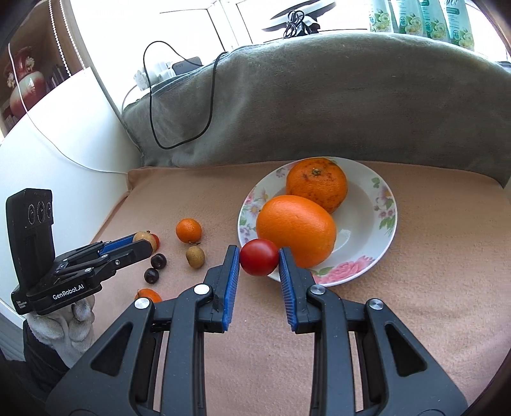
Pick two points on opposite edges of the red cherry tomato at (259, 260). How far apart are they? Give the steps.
True size ≈ 2.3 cm
Opposite edges: (259, 238), (259, 276)
Apparent size = 276 - 238 = 38 px
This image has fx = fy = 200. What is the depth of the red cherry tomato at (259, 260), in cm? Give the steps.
Distance = focal length × true size / apparent size = 200 × 2.3 / 38 = 12.1 cm
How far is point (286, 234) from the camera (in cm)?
15.8
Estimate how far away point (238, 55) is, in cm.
20.6
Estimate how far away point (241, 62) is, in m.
0.208
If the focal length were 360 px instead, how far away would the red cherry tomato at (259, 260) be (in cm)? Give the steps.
Distance = focal length × true size / apparent size = 360 × 2.3 / 38 = 21.8 cm
